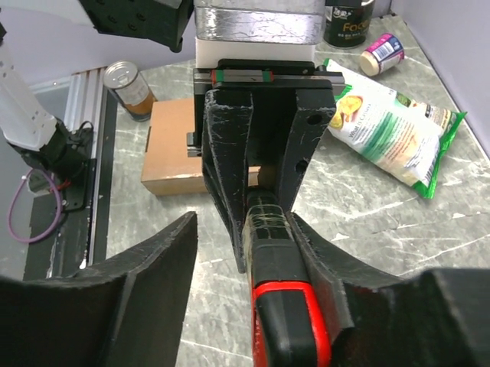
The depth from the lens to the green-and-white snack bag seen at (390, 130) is 48 cm.
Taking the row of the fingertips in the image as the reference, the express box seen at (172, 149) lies above it.
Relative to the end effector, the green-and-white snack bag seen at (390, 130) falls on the right.
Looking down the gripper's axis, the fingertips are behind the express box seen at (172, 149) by 32 cm.
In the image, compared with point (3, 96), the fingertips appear lower.
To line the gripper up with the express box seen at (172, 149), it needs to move 14 cm to the left.
